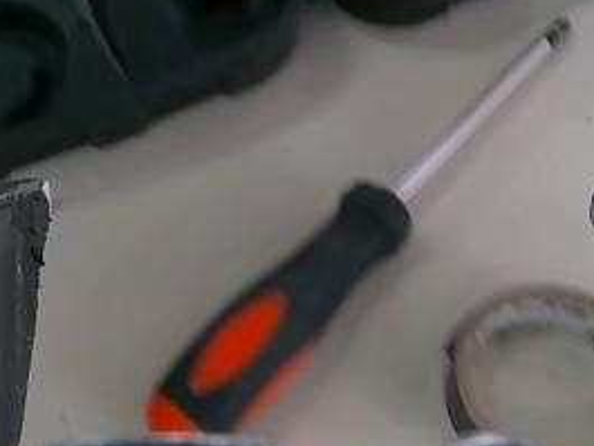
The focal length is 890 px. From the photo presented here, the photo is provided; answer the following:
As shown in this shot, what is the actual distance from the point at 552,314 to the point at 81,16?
0.537 feet

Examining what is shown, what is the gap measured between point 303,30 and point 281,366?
130 mm

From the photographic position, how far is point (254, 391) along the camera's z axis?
0.694 feet

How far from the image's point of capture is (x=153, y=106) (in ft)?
0.855

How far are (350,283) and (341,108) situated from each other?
0.073 metres

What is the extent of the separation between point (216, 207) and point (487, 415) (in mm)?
99

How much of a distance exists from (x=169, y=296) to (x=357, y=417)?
63 millimetres

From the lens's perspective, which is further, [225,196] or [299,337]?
[225,196]

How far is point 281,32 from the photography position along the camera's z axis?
266 mm

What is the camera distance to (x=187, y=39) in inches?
11.02

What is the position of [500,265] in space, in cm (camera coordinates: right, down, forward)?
(5.8, 1.2, 25.7)

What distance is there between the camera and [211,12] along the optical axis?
28.7 cm

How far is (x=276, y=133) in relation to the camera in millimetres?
280

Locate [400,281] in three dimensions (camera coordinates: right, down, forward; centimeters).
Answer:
(2.9, 1.6, 25.6)

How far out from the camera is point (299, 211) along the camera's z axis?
26.7cm

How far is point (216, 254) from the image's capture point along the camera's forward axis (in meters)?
0.262

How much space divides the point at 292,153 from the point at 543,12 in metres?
0.101

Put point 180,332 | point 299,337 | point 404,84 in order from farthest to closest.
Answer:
1. point 404,84
2. point 180,332
3. point 299,337

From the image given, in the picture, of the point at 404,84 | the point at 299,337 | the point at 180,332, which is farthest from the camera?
the point at 404,84

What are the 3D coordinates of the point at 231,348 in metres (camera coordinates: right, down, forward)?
(-0.015, 0.029, 0.212)

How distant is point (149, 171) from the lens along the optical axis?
0.275 metres

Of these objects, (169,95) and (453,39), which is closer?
(169,95)
